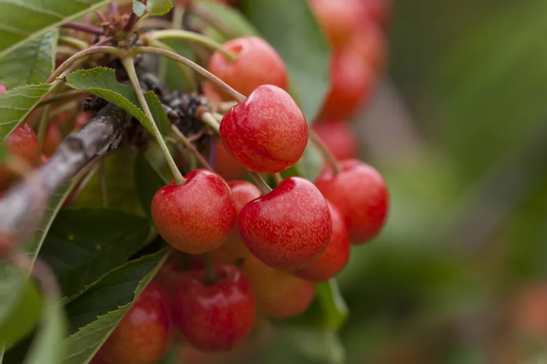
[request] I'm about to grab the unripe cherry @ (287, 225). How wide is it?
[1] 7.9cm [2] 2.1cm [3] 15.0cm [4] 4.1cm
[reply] [2] 2.1cm
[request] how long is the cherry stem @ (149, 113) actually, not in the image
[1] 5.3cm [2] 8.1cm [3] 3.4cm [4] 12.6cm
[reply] [3] 3.4cm
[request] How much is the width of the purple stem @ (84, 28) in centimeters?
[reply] 0.2cm.
